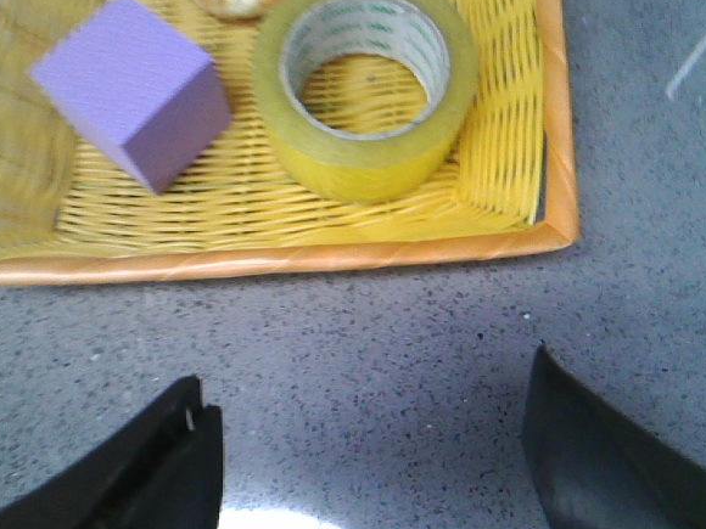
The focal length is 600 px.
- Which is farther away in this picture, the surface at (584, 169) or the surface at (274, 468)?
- the surface at (584, 169)
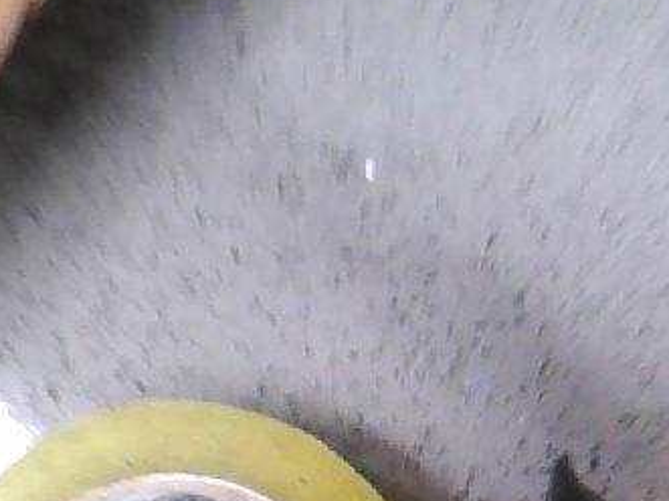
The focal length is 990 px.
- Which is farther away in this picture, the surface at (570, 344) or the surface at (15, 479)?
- the surface at (570, 344)
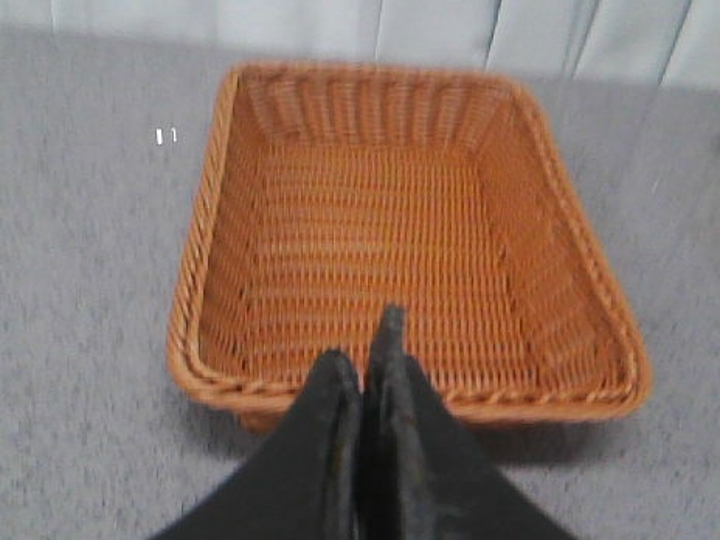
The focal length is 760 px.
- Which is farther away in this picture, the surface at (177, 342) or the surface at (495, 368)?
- the surface at (495, 368)
